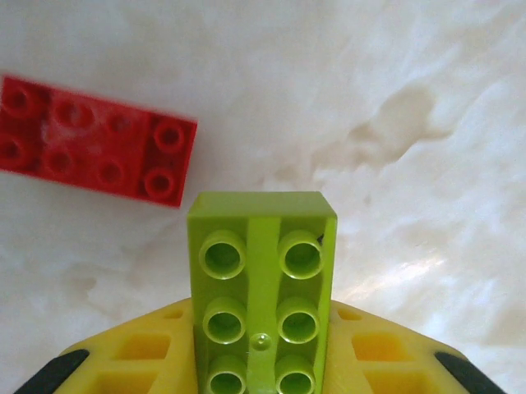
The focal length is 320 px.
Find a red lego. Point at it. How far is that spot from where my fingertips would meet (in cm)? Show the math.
Where the fingertips would meet: at (260, 317), depth ~ 9.4 cm
Red lego: at (61, 135), depth ~ 10.5 cm
Ahead = object depth - fingertip depth = 10.5 - 9.4 = 1.1 cm
Right of the fingertips ~ -6.5 cm
Down from the fingertips ~ -5.5 cm
Total distance = sqrt(ahead**2 + right**2 + down**2) = sqrt(1.1**2 + (-6.5)**2 + (-5.5)**2) = 8.6 cm
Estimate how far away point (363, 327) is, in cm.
7.3
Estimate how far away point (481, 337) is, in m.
0.156
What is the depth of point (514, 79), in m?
0.140
